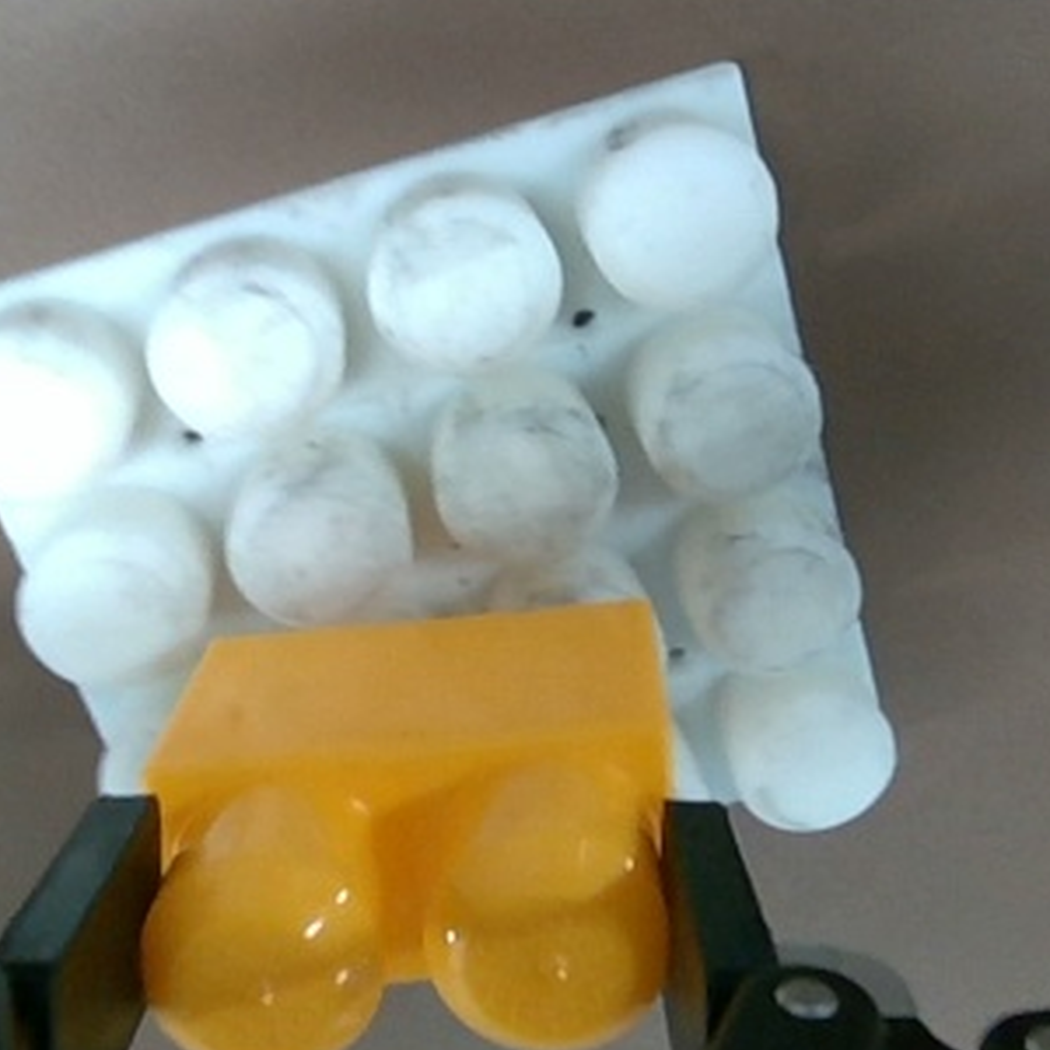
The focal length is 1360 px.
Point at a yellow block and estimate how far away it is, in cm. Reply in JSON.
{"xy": [400, 803], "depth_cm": 15.1}
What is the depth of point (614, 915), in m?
0.139
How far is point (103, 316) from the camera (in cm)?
20.1
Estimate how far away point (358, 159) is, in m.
0.206
